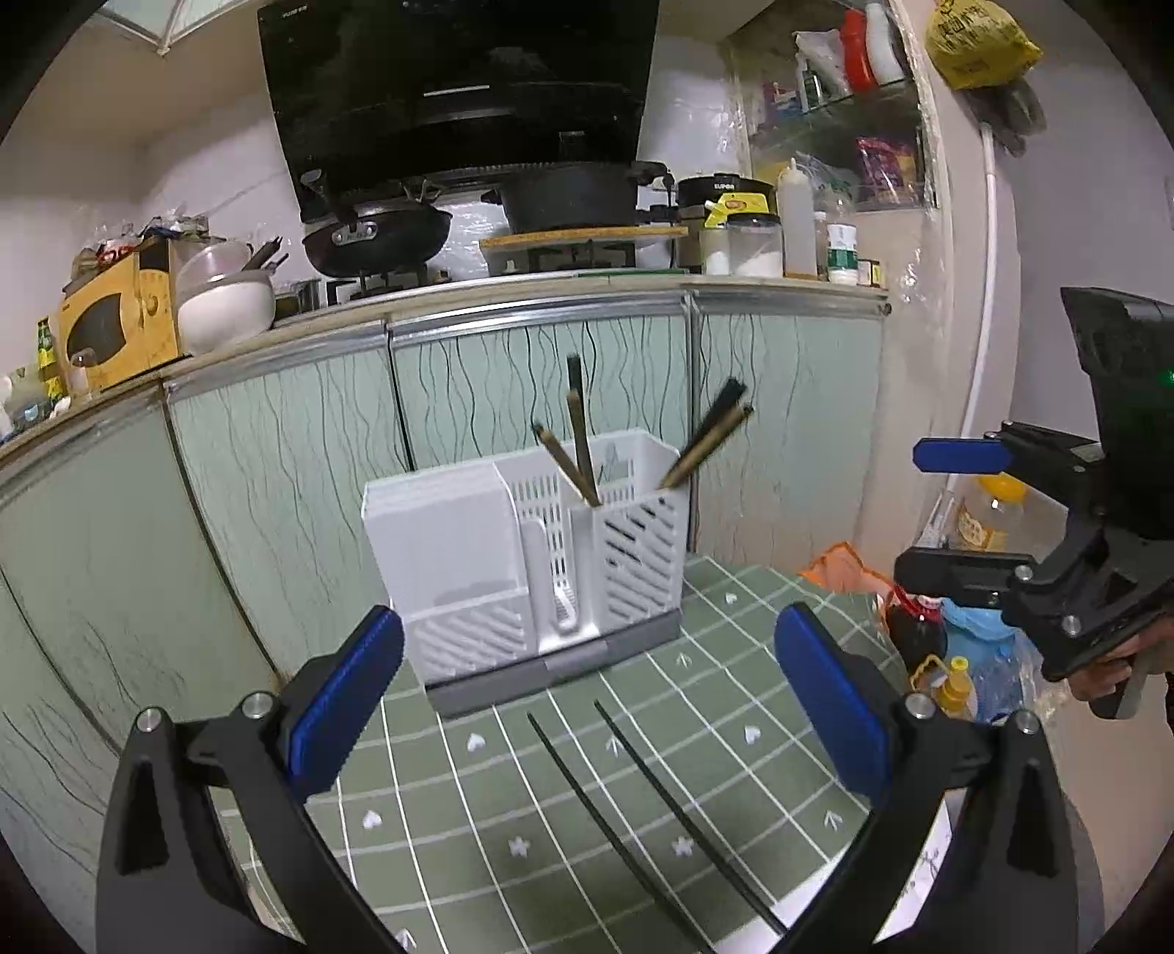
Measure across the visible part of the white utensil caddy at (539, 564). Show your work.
Actual span ≈ 16.6 cm
Opposite edges: (512, 454), (560, 649)
Apparent span = √((560 − 512)² + (649 − 454)²) = 201 px
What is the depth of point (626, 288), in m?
0.61
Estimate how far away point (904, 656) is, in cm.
57.3
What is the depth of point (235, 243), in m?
0.50
